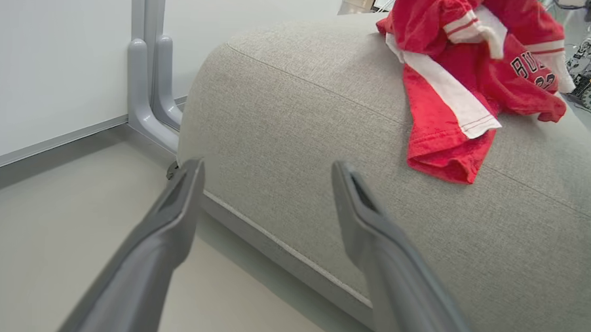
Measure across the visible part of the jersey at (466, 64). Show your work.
Real size ≈ 17.2 cm
Edges: (403, 78), (563, 43)
Apparent size = √((563 - 403)² + (78 - 43)²) = 164 px
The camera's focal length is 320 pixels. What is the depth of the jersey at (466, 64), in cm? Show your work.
Depth = focal length × real size / apparent size = 320 × 17.2 / 164 = 33.6 cm
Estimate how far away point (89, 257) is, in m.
0.50
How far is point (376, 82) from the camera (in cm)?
37.7
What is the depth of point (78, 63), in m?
0.56
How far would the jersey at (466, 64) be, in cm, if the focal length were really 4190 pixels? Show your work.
Depth = focal length × real size / apparent size = 4190 × 17.2 / 164 = 439.4 cm
